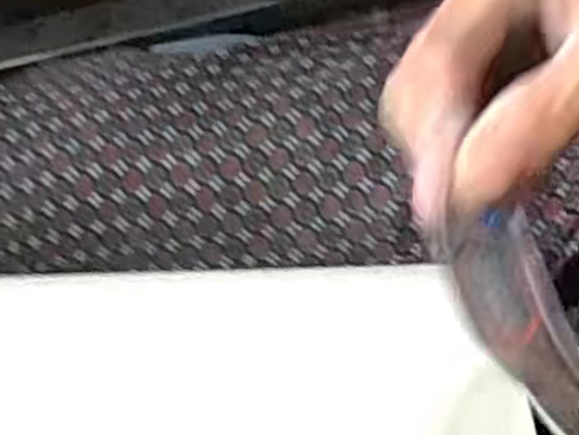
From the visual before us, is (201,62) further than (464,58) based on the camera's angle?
Yes

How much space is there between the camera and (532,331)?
22.8 cm

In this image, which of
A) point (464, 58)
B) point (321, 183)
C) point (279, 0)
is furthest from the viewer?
point (279, 0)

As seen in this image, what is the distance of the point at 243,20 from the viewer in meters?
0.842

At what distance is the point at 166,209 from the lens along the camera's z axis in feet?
1.261

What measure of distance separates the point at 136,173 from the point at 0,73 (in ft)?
1.618

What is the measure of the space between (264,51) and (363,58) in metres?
0.045

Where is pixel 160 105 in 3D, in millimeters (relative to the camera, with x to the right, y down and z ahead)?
(-52, -45, 392)

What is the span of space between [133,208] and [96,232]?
19 mm

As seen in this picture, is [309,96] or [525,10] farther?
[309,96]

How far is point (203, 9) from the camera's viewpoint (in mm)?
841

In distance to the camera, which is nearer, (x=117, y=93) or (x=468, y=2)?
(x=468, y=2)

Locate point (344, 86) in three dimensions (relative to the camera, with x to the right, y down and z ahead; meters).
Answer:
(0.022, -0.053, 0.393)

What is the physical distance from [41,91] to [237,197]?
99 mm

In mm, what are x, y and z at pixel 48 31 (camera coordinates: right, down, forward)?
(-203, -157, 822)

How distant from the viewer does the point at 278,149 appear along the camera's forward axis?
38.2 centimetres

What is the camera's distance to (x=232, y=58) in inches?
16.19

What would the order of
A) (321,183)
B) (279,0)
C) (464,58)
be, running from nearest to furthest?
(464,58) < (321,183) < (279,0)

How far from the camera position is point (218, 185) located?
1.253 feet

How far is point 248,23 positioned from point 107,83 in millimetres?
453

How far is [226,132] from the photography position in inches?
15.17

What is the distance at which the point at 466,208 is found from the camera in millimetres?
234

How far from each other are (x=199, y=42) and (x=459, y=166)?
2.118 ft
